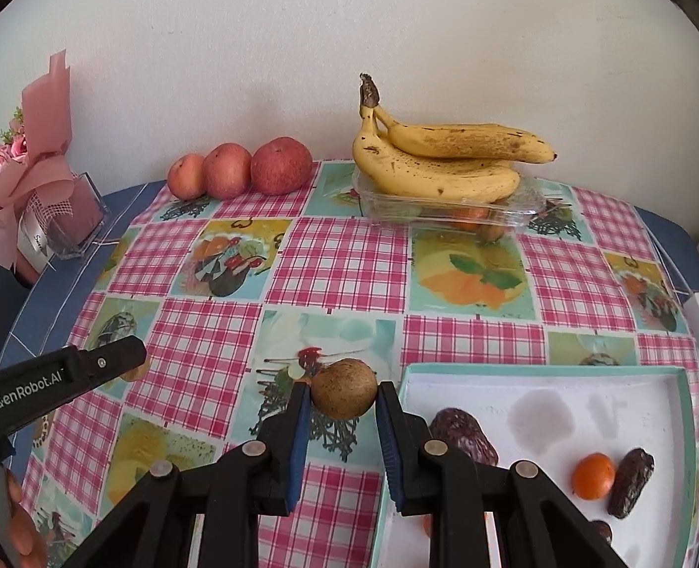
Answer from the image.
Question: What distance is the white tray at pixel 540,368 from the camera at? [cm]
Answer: 18.0 cm

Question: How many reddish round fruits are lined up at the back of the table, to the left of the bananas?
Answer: Three

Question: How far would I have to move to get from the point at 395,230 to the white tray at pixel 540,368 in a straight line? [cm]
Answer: 19.8 cm

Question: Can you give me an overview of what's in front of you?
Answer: I'm looking at a table with a colourful patterned cloth, and my gripper is holding a round brown item. Fruit is set out along the back, some of it on a clear plastic container, and a pale tray with a green rim sits at the lower right with several items in it. There is a pink wrapped bouquet on the left and a plain pale wall behind.

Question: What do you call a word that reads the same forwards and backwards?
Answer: A palindrome

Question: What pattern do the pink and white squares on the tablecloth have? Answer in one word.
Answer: Checked

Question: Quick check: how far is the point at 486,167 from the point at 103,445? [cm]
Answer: 46.3 cm

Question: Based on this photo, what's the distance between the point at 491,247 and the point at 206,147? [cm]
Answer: 44.1 cm

